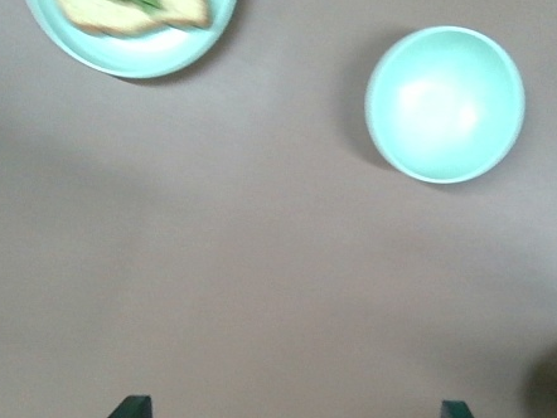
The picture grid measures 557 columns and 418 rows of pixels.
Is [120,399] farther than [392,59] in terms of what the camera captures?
Yes

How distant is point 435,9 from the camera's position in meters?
0.469

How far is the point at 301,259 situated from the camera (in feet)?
1.681

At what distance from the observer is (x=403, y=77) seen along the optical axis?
1.497 feet

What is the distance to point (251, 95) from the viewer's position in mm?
500

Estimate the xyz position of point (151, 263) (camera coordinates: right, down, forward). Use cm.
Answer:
(-13.3, 5.9, 53.1)

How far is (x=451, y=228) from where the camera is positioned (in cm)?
49.0

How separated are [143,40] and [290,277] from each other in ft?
0.905

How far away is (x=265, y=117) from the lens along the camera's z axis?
0.501m

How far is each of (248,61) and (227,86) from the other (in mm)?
32

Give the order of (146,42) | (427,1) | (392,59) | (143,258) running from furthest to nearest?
(143,258) > (146,42) > (427,1) > (392,59)

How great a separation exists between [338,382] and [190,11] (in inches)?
15.83

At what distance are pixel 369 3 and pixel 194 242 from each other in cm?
29.6

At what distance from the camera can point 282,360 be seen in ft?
1.729

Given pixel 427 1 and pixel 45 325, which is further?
pixel 45 325

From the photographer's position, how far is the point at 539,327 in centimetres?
49.0

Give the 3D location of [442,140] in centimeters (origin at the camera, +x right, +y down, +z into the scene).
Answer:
(16.1, -6.7, 46.8)

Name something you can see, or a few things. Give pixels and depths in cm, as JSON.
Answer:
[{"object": "green plate", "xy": [111, 61], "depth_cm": 50.1}, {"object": "pale mint bowl", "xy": [446, 105], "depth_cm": 46.5}]
